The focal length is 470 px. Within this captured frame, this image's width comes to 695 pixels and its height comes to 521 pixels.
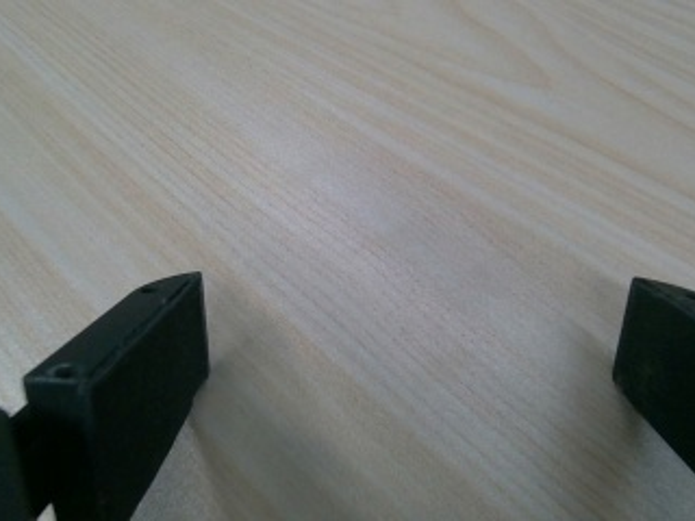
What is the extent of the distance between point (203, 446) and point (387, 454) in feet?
0.12

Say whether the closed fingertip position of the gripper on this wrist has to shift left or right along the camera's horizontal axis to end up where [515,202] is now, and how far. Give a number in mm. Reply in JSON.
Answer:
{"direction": "right", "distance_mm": 30}

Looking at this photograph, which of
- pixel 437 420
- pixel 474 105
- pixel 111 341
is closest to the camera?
pixel 111 341

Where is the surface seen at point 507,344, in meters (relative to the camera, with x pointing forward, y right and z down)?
(0.101, 0.035, 0.018)

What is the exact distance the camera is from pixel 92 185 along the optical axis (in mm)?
125

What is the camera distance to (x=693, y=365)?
6.6 centimetres

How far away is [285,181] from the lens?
124 millimetres

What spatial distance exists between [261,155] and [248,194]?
0.043ft

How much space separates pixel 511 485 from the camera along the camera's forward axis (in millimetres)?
87

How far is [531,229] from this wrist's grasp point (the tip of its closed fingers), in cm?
3.5

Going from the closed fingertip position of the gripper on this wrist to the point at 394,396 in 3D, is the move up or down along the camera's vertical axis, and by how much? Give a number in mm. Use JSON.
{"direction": "down", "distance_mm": 21}

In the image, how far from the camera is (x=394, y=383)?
9.8cm

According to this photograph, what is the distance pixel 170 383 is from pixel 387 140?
87 mm

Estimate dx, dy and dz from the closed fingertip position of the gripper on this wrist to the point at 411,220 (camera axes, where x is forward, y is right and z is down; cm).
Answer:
(0.5, 0.3, -1.6)

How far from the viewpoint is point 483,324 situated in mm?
103

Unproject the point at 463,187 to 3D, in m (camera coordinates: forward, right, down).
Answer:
(0.121, 0.030, -0.019)

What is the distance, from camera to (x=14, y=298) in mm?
111

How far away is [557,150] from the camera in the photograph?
0.13 m

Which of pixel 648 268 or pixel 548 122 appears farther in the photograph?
pixel 548 122

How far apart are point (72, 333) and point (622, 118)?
0.15 meters

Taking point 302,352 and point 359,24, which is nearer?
point 302,352

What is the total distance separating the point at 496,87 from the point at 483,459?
0.339 ft

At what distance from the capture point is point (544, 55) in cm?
14.5

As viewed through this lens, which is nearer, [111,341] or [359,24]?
[111,341]

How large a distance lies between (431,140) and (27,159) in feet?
0.36

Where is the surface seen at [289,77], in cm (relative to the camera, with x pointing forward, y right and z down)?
(14.3, -1.7, -5.5)

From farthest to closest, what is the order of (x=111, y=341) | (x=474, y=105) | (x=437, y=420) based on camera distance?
(x=474, y=105) > (x=437, y=420) > (x=111, y=341)
